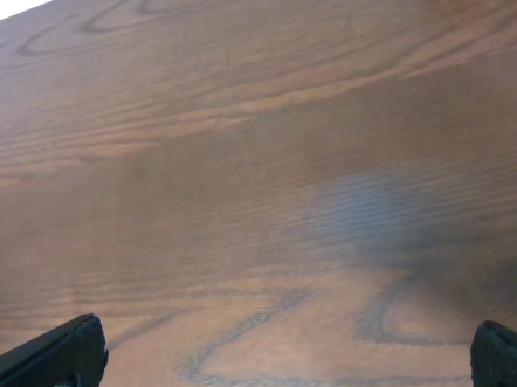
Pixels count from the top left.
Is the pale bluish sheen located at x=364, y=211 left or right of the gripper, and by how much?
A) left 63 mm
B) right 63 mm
B
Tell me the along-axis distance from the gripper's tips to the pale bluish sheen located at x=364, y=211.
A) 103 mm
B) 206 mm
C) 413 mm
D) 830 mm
B
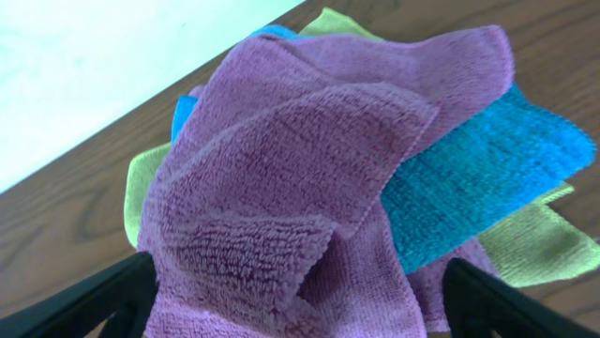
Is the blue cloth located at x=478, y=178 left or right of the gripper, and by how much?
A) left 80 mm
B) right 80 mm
B
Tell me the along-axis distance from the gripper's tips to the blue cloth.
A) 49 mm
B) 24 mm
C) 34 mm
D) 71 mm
A
